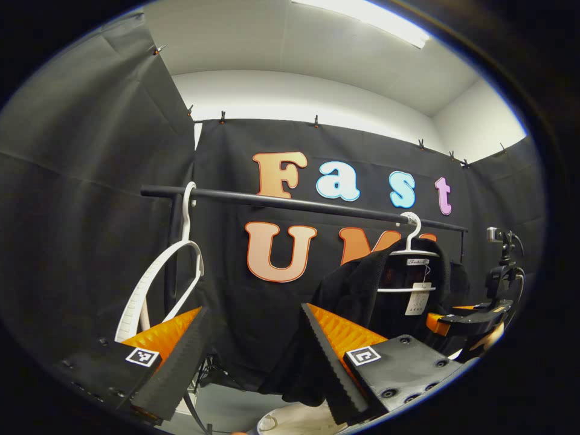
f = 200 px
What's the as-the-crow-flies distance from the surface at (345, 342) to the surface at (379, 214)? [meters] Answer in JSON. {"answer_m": 0.317}
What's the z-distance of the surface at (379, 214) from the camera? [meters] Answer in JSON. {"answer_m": 0.356}
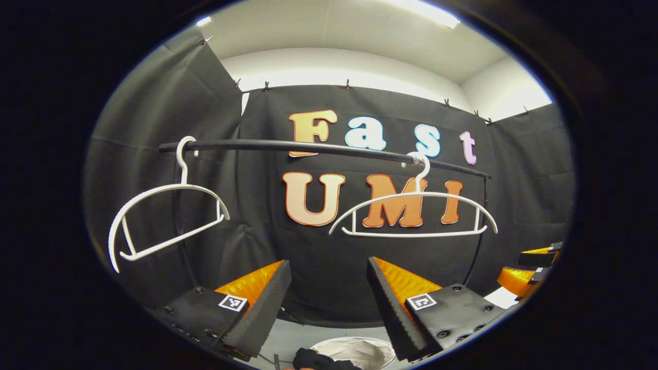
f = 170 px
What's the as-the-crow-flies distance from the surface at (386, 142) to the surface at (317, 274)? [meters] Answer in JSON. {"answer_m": 1.012}
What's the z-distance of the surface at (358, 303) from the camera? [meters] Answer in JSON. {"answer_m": 0.923}
